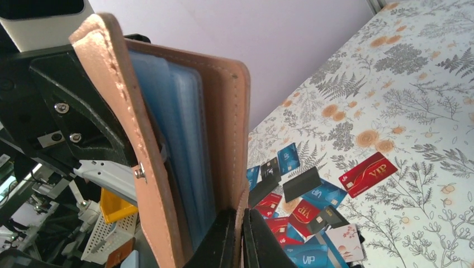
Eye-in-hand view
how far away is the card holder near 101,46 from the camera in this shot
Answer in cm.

Somewhere near 6.1 centimetres.

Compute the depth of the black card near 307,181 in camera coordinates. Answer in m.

The depth is 0.495 metres.

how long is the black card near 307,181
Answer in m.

0.082 metres.

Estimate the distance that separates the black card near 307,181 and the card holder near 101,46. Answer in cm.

About 48.3 centimetres apart.

